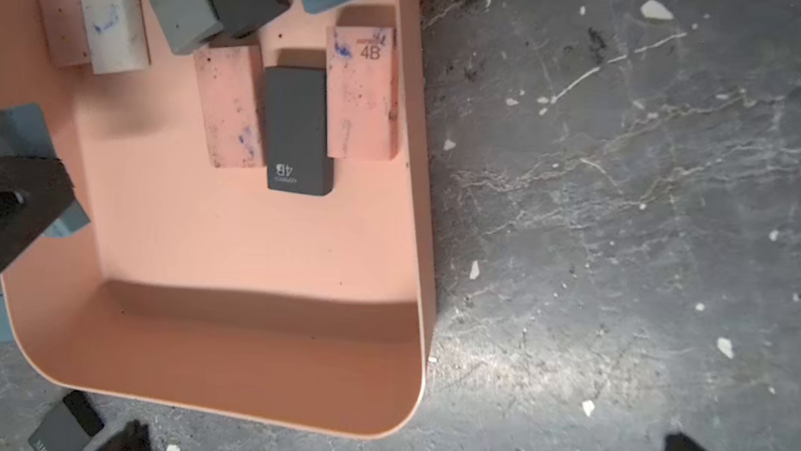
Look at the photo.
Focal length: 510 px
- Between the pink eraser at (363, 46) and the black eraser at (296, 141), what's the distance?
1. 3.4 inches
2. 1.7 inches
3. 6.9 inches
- 2
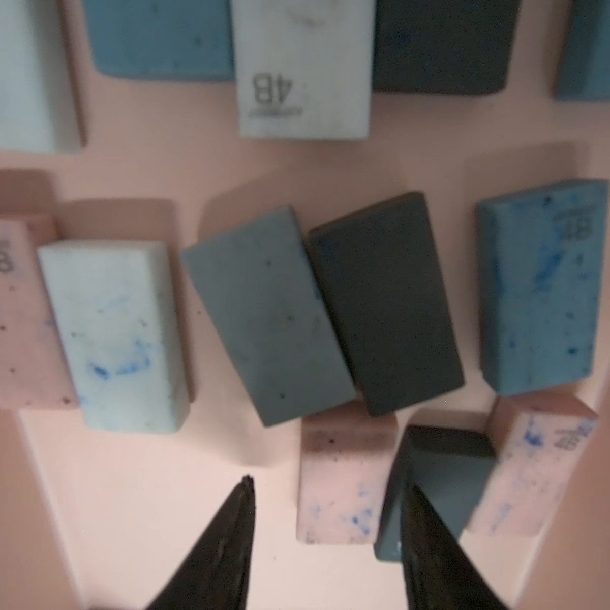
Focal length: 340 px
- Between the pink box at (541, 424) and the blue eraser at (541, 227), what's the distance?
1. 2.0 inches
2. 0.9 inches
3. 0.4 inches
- 1
